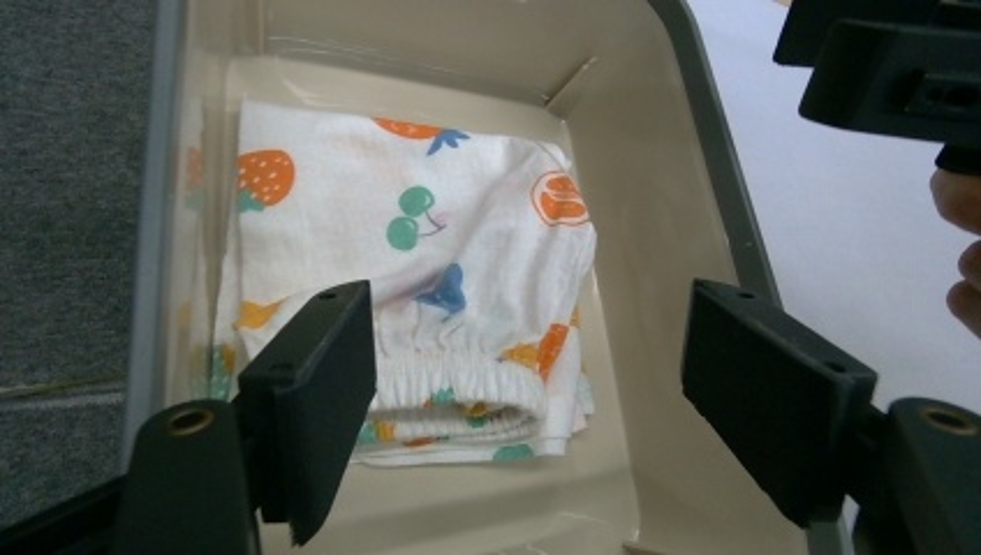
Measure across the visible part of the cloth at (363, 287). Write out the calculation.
Real span ≈ 13.2 cm
Edges: (222, 270), (573, 314)
Apparent span = √((573 - 222)² + (314 - 270)²) = 354 px
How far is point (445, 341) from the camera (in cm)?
17.9
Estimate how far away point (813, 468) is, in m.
0.069
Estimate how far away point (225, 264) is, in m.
0.179
